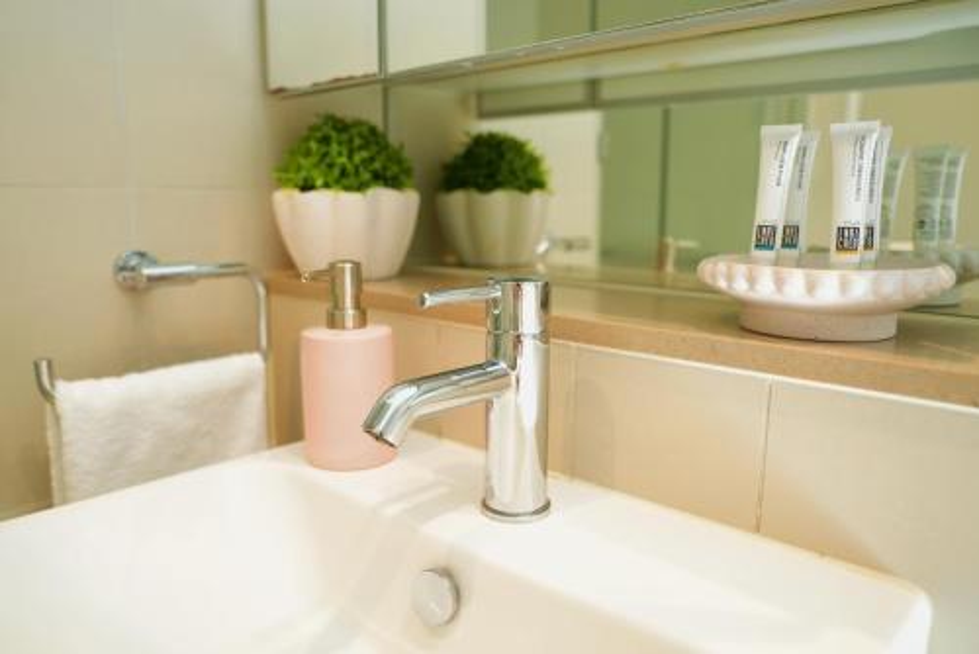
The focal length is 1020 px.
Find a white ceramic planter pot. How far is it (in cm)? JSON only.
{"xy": [347, 228], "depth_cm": 99.7}
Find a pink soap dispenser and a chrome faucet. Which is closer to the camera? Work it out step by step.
Pink soap dispenser: pixel (343, 376), depth: about 84.1 cm
Chrome faucet: pixel (494, 388), depth: about 73.8 cm
Depths: 73.8 < 84.1
Closer to the camera: chrome faucet
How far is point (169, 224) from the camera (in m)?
0.99
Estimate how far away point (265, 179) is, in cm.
105.8
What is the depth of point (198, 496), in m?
0.84
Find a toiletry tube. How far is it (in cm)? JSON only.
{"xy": [850, 188], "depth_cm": 71.2}
